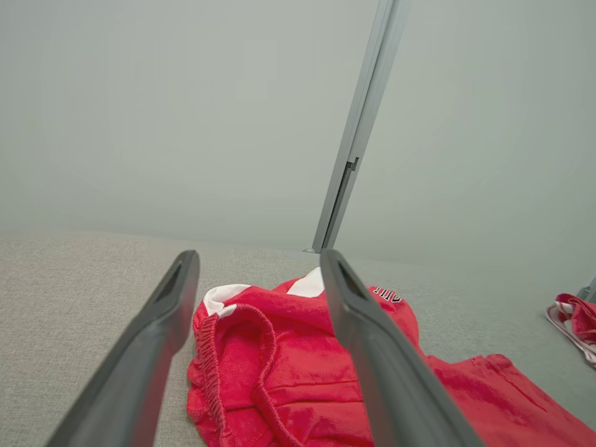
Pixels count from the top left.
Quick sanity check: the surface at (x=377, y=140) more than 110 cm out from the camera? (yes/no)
no

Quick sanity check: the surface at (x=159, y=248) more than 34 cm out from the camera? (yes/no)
yes

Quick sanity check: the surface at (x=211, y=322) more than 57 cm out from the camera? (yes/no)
no

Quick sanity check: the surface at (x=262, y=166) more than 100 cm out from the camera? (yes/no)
no

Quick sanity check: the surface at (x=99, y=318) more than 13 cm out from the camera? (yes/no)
yes

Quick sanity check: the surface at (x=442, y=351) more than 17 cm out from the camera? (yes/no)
yes

